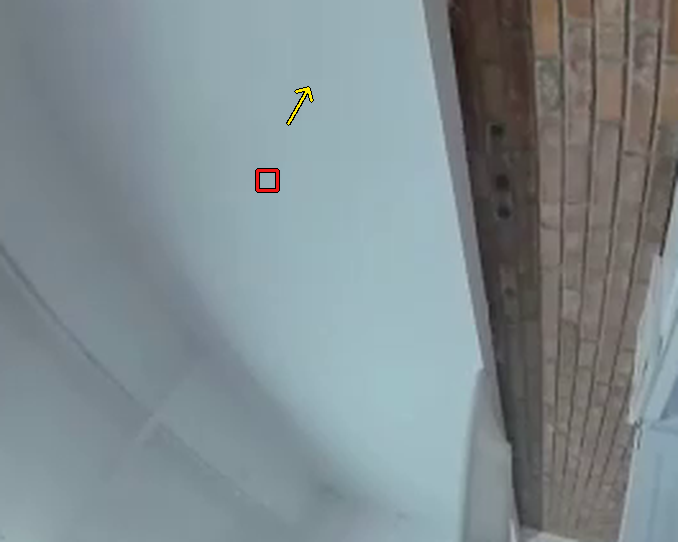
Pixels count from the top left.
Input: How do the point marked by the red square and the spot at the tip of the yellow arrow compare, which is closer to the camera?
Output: spot at the tip of the yellow arrow
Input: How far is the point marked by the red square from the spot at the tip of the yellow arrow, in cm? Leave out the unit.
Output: 28.2
